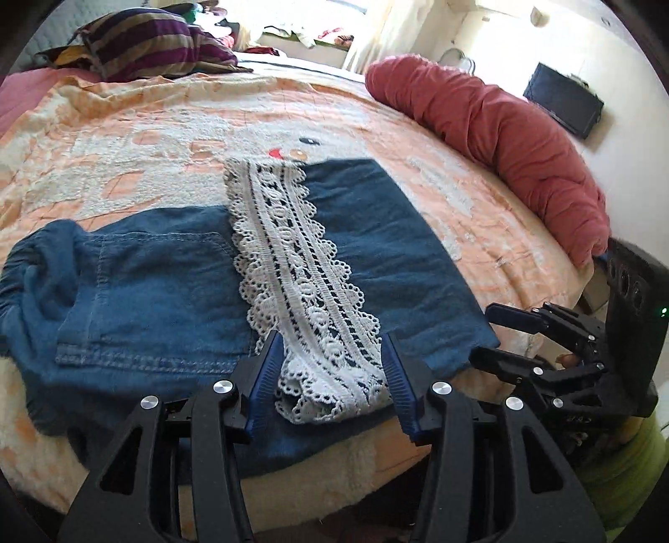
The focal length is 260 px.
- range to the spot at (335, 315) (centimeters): 14.3
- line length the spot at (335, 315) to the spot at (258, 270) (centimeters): 5.0
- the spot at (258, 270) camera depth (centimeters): 14.2
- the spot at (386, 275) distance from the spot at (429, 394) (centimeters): 11.1
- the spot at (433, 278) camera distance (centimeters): 19.4
